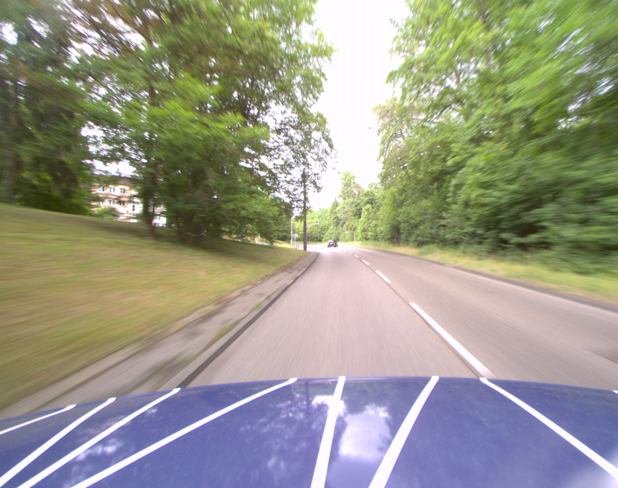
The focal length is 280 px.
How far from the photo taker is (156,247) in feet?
37.9

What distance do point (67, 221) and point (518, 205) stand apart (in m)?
17.5

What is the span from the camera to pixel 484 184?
371 inches

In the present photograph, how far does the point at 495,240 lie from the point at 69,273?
13946 mm

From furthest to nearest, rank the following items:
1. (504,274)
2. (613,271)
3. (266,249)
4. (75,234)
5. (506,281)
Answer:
(266,249)
(75,234)
(504,274)
(506,281)
(613,271)

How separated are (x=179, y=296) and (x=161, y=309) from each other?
3.25 feet

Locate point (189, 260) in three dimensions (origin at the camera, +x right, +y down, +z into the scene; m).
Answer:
(-4.46, 0.61, 11.34)

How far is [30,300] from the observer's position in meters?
5.16

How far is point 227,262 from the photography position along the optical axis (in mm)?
12748

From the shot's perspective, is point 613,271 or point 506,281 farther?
point 506,281

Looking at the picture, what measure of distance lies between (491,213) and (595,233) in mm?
3702

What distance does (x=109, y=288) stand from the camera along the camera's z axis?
651 centimetres

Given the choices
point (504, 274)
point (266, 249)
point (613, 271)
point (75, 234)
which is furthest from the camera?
point (266, 249)

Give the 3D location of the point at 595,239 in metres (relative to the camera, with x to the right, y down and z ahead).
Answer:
(7.10, -0.12, 5.94)

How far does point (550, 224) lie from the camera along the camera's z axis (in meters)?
7.43

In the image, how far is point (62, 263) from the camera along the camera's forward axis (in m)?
7.31

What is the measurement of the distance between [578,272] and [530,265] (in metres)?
1.89

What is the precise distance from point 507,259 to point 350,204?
56.2 metres

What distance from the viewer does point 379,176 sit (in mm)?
25291

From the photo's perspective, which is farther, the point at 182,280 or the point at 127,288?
the point at 182,280

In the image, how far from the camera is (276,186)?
2642cm

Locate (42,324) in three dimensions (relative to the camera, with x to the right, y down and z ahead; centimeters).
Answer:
(-376, 115, 452)
